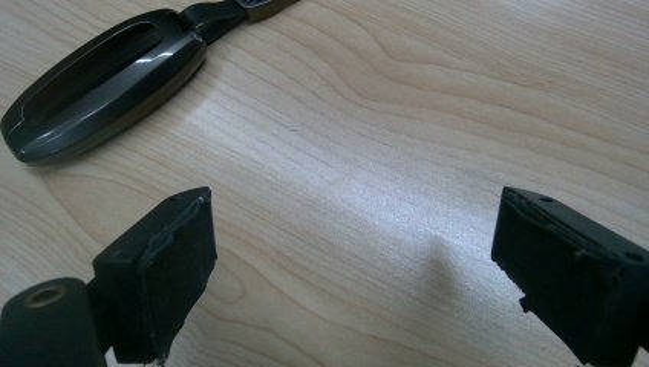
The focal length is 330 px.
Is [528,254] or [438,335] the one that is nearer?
[528,254]

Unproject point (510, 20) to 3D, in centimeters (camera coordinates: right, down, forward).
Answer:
(8.9, -7.8, 15.8)

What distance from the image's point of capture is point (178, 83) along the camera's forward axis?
145 mm

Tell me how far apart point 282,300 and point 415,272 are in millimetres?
50

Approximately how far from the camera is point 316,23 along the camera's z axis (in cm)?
16.2

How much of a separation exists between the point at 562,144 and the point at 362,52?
0.309 ft

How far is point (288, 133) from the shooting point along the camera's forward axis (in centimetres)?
14.3

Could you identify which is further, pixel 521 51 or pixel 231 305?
pixel 521 51

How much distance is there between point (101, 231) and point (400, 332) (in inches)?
4.78

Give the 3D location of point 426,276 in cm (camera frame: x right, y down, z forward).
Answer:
(3.7, 3.4, 12.2)

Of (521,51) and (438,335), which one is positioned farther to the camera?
(521,51)

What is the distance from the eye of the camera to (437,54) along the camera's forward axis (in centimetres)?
15.3

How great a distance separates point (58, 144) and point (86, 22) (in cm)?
8.0

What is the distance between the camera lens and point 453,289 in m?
0.120

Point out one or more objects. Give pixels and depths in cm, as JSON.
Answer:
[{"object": "key fob", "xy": [103, 72], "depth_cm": 13.7}]

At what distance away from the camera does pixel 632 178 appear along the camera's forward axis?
0.427 ft

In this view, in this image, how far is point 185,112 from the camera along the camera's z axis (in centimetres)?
14.9

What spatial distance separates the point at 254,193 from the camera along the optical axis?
13.5cm
